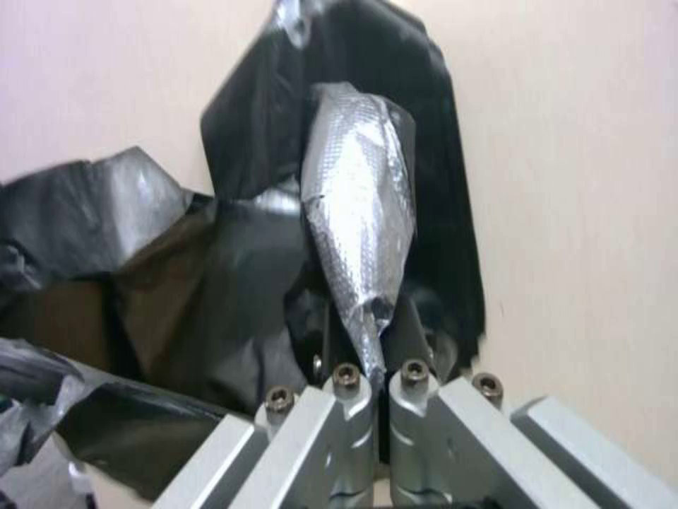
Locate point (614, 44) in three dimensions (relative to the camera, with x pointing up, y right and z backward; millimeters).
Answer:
(178, 307, -379)

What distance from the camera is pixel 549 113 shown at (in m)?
0.41

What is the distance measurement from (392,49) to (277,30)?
14.0 centimetres

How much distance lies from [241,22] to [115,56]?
20.4 centimetres

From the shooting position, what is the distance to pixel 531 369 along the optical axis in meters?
0.48

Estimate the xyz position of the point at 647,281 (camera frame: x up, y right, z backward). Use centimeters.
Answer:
(-2.4, 38.7, -42.8)

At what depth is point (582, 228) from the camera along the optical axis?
428 millimetres

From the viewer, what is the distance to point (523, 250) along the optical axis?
0.45 meters

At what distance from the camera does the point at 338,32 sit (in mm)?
399

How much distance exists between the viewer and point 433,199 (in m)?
0.41

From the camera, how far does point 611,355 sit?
45.6cm

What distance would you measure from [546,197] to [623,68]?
12.9cm

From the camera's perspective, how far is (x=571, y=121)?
15.91 inches

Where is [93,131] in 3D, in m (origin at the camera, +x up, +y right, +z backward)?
(0.146, -0.383, -0.527)

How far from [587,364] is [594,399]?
44mm

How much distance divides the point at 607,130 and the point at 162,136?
23.06 inches

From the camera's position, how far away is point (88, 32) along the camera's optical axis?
19.47 inches

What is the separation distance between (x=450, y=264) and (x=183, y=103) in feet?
1.32
